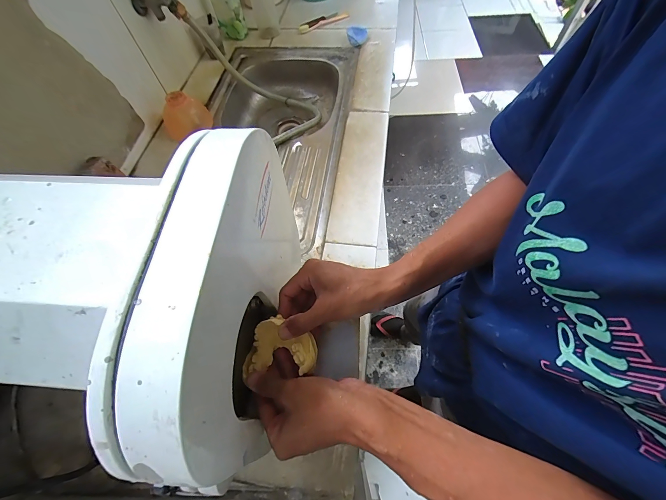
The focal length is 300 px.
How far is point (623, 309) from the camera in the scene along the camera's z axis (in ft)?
0.543

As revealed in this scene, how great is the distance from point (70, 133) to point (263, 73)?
577mm

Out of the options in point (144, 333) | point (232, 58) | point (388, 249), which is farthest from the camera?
point (388, 249)

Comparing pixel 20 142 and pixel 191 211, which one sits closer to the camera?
pixel 191 211

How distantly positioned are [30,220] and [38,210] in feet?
0.034

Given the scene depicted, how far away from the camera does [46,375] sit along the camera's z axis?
8.74 inches

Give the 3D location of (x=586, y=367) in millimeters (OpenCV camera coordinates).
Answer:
(164, 76, 192)

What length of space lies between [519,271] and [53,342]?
0.367m

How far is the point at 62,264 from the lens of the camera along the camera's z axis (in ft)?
0.719

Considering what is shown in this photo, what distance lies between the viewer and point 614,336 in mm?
175

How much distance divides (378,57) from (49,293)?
3.115 feet

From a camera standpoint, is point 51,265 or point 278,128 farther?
point 278,128

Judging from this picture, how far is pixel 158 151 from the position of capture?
2.539ft

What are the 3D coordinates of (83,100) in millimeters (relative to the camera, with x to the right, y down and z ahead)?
(-508, -304, 603)

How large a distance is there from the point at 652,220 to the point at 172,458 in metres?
0.283

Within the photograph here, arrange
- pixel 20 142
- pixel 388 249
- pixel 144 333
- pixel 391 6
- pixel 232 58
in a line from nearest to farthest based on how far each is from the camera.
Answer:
pixel 144 333 < pixel 20 142 < pixel 232 58 < pixel 391 6 < pixel 388 249

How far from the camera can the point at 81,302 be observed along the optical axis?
20.3cm

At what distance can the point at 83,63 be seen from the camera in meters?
0.598

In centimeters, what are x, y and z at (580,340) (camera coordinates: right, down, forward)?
(17.2, 6.3, 20.6)

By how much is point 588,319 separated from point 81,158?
81.1cm

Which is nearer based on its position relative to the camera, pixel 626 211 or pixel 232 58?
pixel 626 211

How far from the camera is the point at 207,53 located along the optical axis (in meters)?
0.977

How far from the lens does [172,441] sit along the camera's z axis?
0.157 meters
